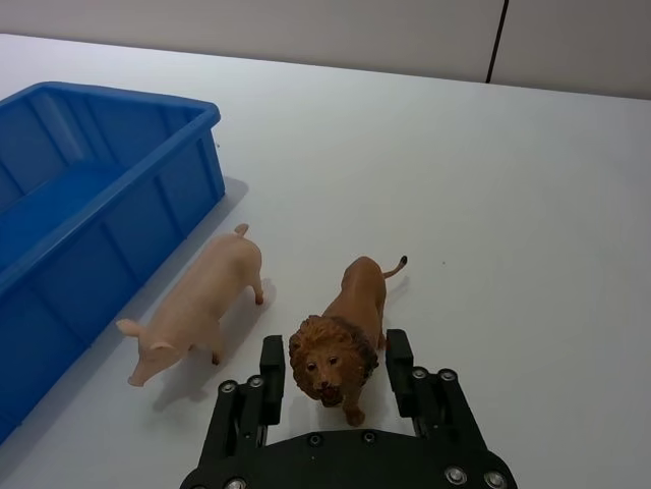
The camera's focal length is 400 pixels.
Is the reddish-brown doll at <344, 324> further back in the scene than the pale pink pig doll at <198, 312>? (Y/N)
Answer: N
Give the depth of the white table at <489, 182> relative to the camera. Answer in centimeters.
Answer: I'd say 32.5 centimeters.
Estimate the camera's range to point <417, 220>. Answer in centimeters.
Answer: About 29.8 centimeters from the camera.
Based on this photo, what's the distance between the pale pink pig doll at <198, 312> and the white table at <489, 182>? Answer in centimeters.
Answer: About 25.0 centimeters apart.
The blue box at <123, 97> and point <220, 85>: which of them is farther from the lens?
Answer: Point <220, 85> lies farther out.
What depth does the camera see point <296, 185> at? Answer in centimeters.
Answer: 33.7 centimeters or so.
